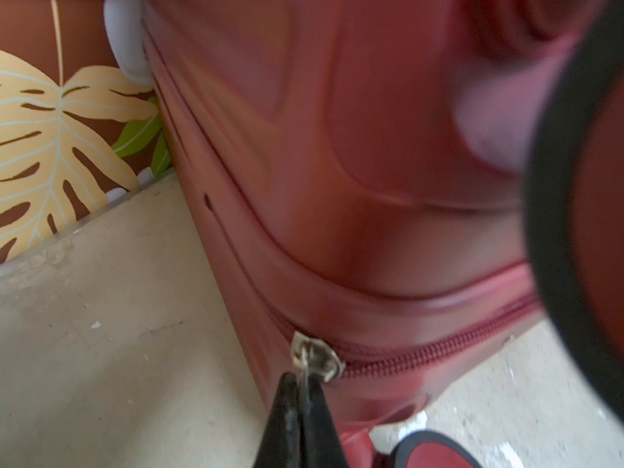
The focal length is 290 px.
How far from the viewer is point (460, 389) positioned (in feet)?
0.726

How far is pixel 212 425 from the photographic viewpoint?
17.7 centimetres

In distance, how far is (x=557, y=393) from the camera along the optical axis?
9.19 inches

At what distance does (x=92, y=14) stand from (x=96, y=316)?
0.831 feet

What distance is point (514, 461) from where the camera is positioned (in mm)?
194

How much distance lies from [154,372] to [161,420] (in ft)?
0.100

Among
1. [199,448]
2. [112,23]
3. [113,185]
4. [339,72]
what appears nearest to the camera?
[339,72]

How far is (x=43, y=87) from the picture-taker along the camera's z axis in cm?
23.9

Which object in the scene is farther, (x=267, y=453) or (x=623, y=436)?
(x=623, y=436)

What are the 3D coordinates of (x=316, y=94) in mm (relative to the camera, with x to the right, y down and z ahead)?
(1, -30, 67)

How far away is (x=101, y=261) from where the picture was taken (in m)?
0.250

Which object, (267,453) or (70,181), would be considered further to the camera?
(70,181)

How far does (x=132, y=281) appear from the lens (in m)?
0.242

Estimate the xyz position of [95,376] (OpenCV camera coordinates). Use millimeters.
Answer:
(-140, 86, 185)

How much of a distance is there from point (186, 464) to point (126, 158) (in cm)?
30.8

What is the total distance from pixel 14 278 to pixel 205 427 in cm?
19.6

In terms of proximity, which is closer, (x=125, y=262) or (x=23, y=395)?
(x=23, y=395)

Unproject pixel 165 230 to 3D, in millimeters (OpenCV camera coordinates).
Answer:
(-150, -4, 294)

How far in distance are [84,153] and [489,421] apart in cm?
41.4

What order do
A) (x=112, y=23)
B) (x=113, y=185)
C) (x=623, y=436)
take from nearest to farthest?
1. (x=623, y=436)
2. (x=112, y=23)
3. (x=113, y=185)

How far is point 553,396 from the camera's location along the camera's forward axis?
0.231m

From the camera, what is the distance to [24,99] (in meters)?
0.229

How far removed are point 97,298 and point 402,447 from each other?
233 millimetres
